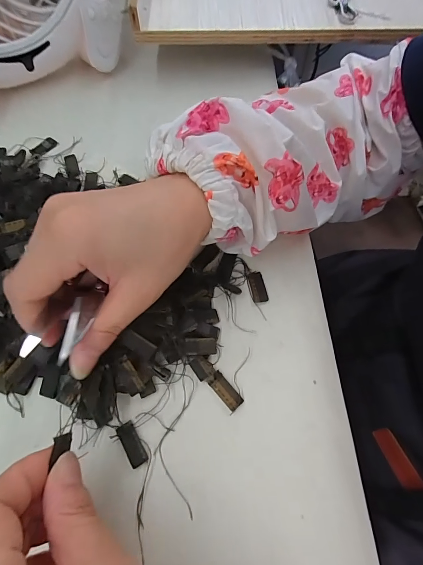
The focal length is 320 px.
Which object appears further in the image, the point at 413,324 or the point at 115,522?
the point at 413,324

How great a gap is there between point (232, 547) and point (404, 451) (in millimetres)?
220

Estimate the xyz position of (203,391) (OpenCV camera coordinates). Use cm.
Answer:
(-0.5, 6.7, 19.9)

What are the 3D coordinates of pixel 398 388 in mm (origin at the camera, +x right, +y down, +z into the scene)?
(182, 103, 315)

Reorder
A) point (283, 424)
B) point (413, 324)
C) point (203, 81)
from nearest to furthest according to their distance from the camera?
point (283, 424)
point (413, 324)
point (203, 81)

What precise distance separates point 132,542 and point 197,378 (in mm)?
86

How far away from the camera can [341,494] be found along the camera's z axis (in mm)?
179

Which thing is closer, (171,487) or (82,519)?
(82,519)

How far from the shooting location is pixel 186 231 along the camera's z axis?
6.58 inches

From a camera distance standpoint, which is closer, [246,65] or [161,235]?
[161,235]

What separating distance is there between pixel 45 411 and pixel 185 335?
95mm

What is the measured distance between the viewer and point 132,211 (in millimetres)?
155

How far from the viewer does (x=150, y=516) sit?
17.1 centimetres

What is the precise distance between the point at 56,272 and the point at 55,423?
102 millimetres

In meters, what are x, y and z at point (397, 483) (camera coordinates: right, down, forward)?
(0.179, 0.193, 0.312)

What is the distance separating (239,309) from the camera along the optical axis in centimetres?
22.3

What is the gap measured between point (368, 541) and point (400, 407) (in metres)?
0.173

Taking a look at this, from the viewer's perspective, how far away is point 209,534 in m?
0.169

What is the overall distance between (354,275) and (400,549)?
299 millimetres

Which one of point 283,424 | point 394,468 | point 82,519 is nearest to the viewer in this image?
point 82,519

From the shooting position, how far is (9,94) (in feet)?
1.040

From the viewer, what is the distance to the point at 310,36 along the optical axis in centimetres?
30.7

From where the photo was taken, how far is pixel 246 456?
18.9cm
